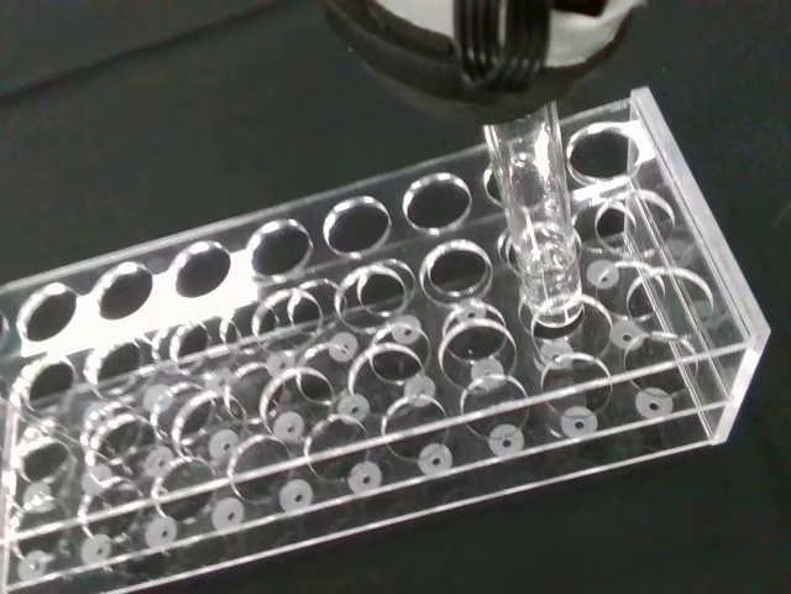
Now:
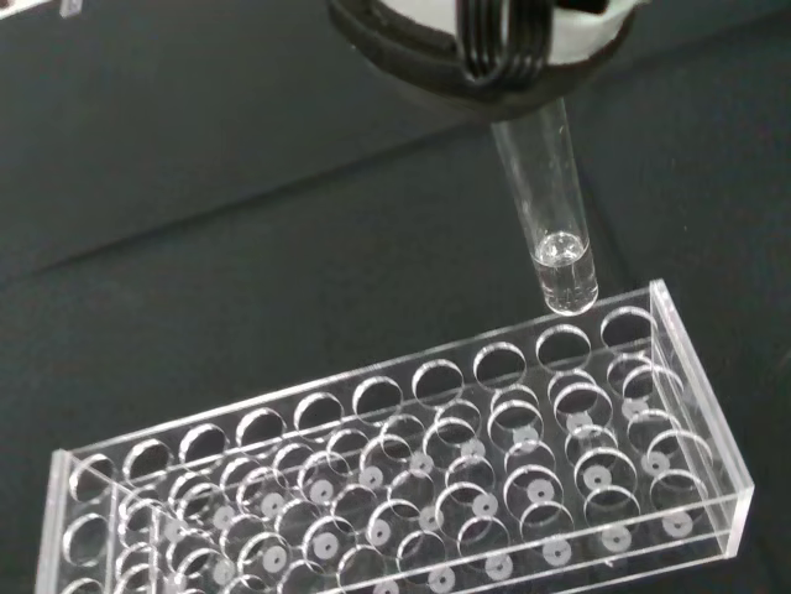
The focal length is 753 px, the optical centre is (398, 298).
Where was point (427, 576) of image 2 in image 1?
[345, 471]
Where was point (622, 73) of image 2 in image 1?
out of view
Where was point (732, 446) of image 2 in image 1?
[740, 284]
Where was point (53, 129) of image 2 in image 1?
out of view
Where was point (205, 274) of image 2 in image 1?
[88, 133]
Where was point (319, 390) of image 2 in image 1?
[203, 238]
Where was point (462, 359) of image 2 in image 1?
[390, 196]
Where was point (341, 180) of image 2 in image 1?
[256, 22]
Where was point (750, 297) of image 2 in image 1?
[743, 142]
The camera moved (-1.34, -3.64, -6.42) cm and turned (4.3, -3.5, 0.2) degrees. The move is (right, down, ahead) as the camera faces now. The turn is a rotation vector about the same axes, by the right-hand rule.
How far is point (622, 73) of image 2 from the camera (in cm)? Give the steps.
Match in image 1: out of view, so can't triangulate
Depth by eye ~ 43.8 cm
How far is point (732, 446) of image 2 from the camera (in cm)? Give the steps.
Match in image 1: (740, 284)
Lens distortion: small
Without the rotation = (740, 284) rotated by (-4.3, 3.5, -0.2) degrees = (798, 340)
Shift in y = 340 - 446 = -106 px
Pixels from centre = 340 - 298 = 42 px
Depth = (focal length * move down - pixels from centre * move ahead) / shift = (753 * (-3.64) - 42 * (-6.42)) / (-106) = (-2740.92 - (-269.64)) / (-106) = -2471.28 / (-106) = 23.3 cm
